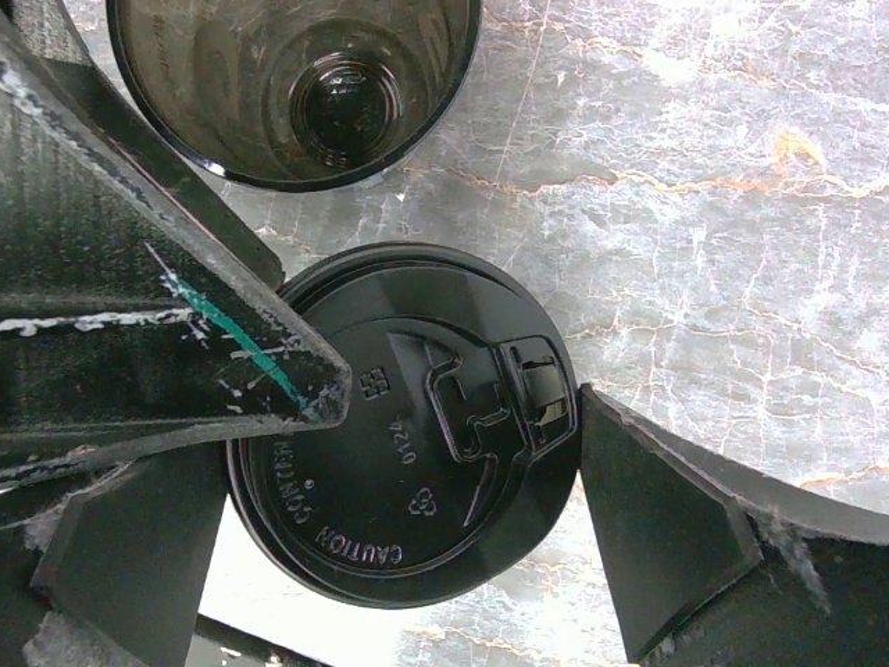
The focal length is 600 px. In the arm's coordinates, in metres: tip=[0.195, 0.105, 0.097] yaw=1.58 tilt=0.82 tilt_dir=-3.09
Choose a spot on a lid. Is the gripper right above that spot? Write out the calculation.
Lid: pixel (395, 503)
Spot straight below the gripper: (404, 403)
Offset right in the picture ≈ -0.001 m
Offset up in the picture ≈ -0.020 m
Picture right, in the arm's axes = (cos(yaw), sin(yaw)) = (cos(1.58), sin(1.58)) = (-0.009, 1.000)
Picture up, in the arm's axes = (-sin(yaw), cos(yaw)) = (-1.000, -0.009)
Move = offset right · picture right + offset up · picture up = -0.001 · (-0.009, 1.000) + (-0.020) · (-1.000, -0.009) = (0.020, -0.001) m
Target = tip + move = (0.195, 0.105) + (0.020, -0.001) = (0.215, 0.104) m
Length of the move = √(0.020² + (-0.001)²) = 0.02002 m
Lined up (within 0.02 m)? 0.02002 ≥ 0.02, so no
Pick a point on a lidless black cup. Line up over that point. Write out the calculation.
Lidless black cup: pixel (293, 91)
Spot straight below the gripper: (404, 403)
Offset right in the picture ≈ -0.047 m
Offset up in the picture ≈ 0.104 m
Picture right, in the arm's axes = (cos(yaw), sin(yaw)) = (cos(1.58), sin(1.58)) = (-0.009, 1.000)
Picture up, in the arm's axes = (-sin(yaw), cos(yaw)) = (-1.000, -0.009)
Move = offset right · picture right + offset up · picture up = -0.047 · (-0.009, 1.000) + 0.104 · (-1.000, -0.009) = (-0.104, -0.048) m
Target = tip + move = (0.195, 0.105) + (-0.104, -0.048) = (0.091, 0.057) m
Length of the move = √((-0.104)² + (-0.048)²) = 0.115 m
Lined up before the move (within 0.02 m)? 0.115 ≥ 0.02, so no
